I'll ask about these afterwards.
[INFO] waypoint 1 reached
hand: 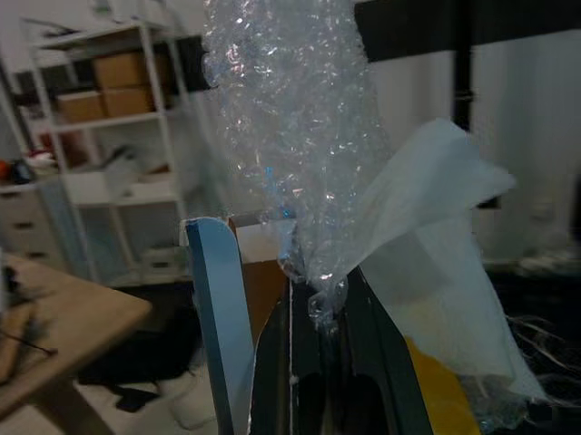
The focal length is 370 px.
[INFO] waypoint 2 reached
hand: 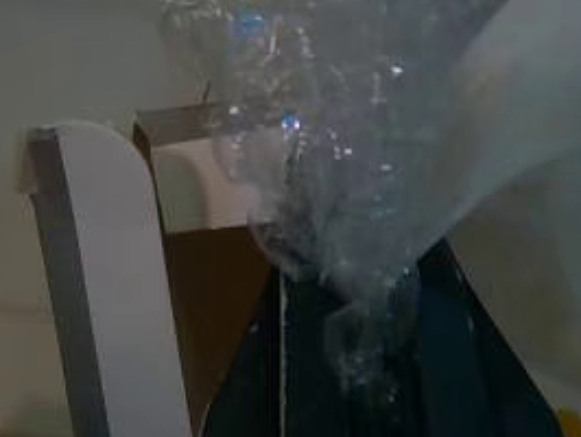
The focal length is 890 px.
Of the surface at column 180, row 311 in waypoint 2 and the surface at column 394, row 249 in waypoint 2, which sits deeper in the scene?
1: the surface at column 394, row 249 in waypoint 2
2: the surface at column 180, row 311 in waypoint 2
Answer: 2: the surface at column 180, row 311 in waypoint 2
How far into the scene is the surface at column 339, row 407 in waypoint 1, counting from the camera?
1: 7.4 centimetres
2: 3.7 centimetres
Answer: 1: 7.4 centimetres
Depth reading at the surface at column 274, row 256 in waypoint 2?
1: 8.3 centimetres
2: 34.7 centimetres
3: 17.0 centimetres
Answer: 1: 8.3 centimetres
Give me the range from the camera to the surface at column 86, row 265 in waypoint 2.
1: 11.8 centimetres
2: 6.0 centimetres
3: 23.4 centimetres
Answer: 1: 11.8 centimetres
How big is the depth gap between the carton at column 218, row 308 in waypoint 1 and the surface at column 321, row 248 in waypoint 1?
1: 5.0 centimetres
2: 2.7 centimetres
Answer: 2: 2.7 centimetres
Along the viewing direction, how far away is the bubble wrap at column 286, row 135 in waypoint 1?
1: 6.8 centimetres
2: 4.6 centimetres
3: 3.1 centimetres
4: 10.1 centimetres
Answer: 4: 10.1 centimetres
